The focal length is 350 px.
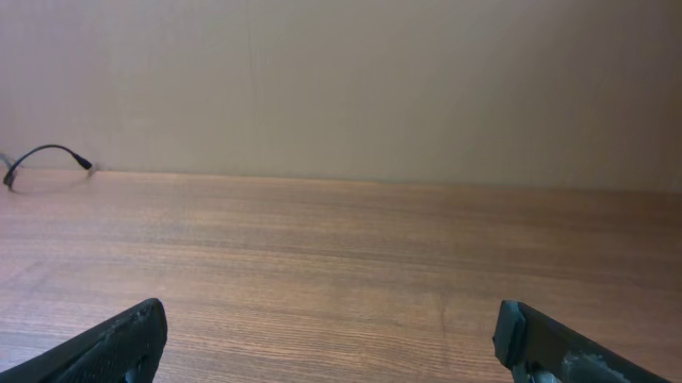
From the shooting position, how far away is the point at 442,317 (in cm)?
33.8

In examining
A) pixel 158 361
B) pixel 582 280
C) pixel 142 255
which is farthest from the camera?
pixel 142 255

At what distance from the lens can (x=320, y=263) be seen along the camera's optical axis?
1.370 feet

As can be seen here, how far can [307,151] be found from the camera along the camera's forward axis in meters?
0.63

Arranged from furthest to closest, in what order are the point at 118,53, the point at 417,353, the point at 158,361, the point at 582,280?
the point at 118,53 → the point at 582,280 → the point at 417,353 → the point at 158,361

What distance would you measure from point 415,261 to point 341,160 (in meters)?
0.27

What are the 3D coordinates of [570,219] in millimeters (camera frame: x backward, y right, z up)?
(-504, 343, -43)

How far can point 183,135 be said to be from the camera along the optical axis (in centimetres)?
64.2

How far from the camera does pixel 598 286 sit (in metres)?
0.38

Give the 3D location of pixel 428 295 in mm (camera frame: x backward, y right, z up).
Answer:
(-367, 97, -111)

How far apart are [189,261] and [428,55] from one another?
0.45 metres

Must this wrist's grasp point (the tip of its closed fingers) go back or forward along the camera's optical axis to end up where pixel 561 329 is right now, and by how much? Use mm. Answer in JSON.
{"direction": "back", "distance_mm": 20}

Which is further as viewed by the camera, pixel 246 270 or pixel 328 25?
pixel 328 25

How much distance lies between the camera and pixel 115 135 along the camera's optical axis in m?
0.66

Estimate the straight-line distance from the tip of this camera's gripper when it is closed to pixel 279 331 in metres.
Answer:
0.26

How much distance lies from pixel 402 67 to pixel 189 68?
1.174 feet

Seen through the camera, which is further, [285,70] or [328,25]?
[285,70]

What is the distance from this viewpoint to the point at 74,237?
1.545 feet

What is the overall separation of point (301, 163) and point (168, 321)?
1.201 ft

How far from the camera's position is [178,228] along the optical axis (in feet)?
1.61

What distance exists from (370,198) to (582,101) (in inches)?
14.44

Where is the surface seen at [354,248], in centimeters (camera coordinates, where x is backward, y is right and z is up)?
(-44.5, 2.2, -7.4)

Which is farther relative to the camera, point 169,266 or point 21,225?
point 21,225

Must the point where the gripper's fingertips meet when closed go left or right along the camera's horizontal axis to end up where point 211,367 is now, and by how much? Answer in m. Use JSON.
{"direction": "left", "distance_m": 0.106}

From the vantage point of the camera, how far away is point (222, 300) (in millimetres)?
361

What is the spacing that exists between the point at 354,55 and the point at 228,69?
212 mm

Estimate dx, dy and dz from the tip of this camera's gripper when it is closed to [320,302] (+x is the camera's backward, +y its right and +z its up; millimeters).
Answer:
(-263, -18, -82)
